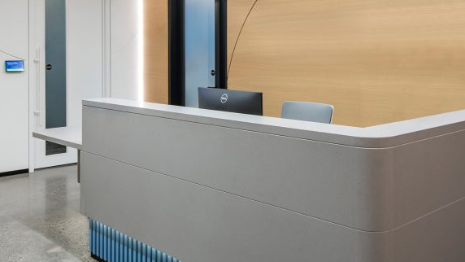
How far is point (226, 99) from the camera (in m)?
3.334
